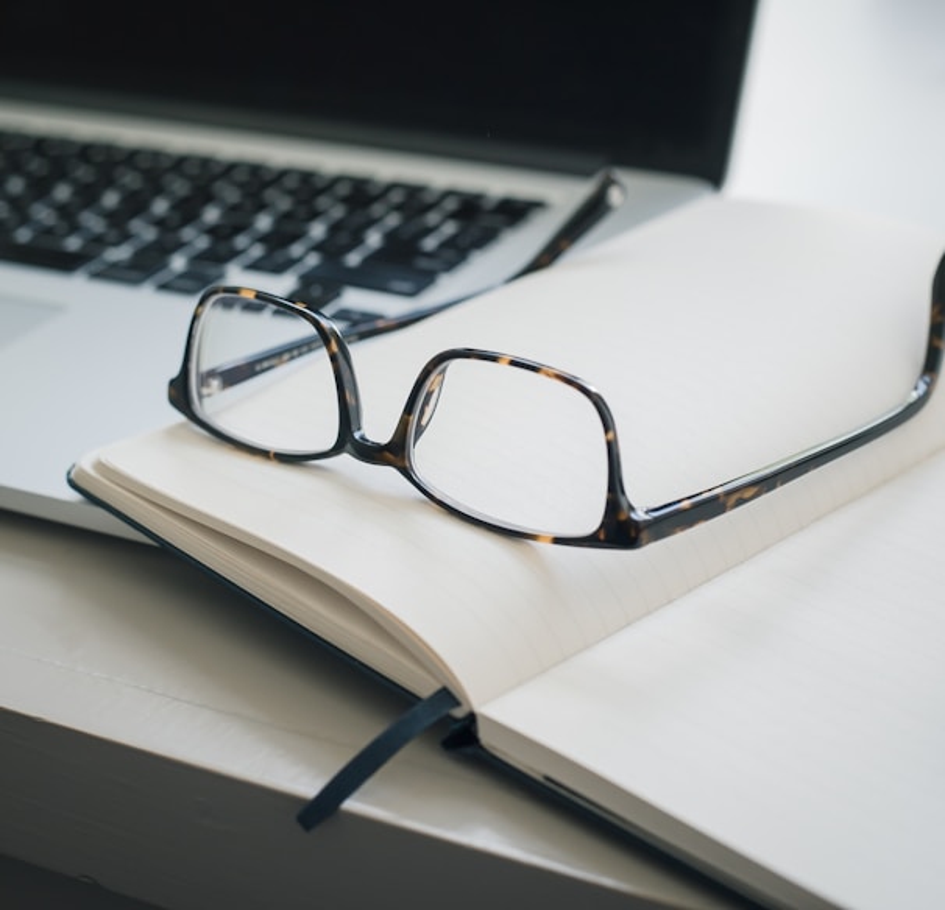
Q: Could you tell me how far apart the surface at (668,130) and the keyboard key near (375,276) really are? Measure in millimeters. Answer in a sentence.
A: That's roughly 168 mm.
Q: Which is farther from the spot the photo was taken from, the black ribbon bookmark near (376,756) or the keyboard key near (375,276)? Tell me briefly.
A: The keyboard key, I'd say.
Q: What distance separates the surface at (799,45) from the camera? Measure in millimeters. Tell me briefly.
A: Maybe 825 mm.
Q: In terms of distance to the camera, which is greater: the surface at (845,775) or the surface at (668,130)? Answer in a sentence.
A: The surface at (668,130) sits farther back.
